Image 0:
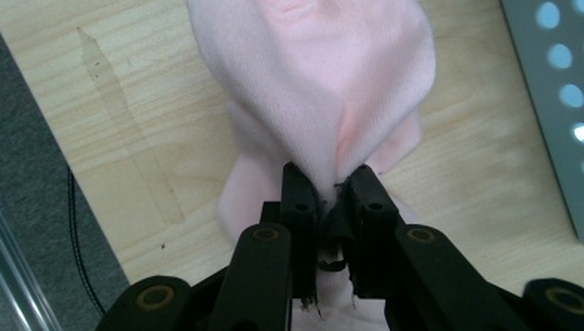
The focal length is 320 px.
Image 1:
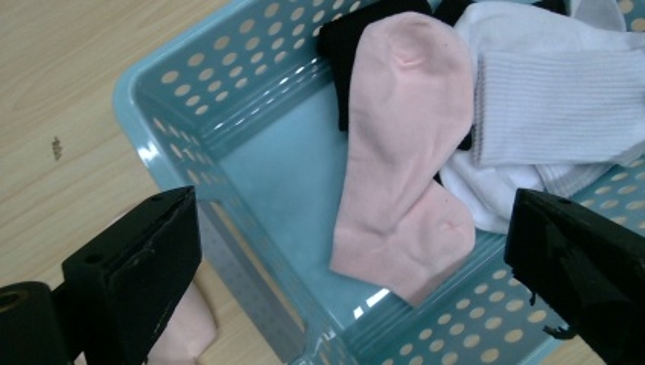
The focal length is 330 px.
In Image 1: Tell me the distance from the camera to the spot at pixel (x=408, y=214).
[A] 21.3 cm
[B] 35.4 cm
[A] 21.3 cm
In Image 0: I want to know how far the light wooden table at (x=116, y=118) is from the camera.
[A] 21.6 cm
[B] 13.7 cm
[B] 13.7 cm
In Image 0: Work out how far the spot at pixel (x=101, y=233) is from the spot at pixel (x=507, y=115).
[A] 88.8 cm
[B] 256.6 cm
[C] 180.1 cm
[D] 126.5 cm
[A] 88.8 cm
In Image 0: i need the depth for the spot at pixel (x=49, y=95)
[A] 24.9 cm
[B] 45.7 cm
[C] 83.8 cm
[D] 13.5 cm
[D] 13.5 cm
